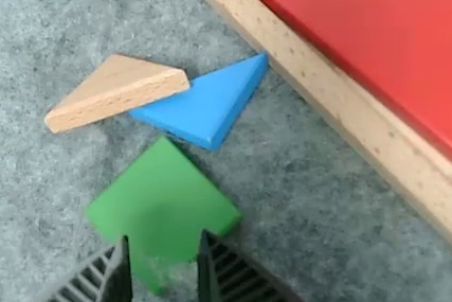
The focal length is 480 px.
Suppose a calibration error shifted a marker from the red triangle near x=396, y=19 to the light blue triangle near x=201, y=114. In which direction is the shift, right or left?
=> Left.
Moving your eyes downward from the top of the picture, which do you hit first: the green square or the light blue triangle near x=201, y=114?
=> The light blue triangle.
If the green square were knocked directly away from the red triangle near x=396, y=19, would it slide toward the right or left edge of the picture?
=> Left.
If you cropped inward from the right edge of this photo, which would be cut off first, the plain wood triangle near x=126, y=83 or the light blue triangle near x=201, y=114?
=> The light blue triangle.
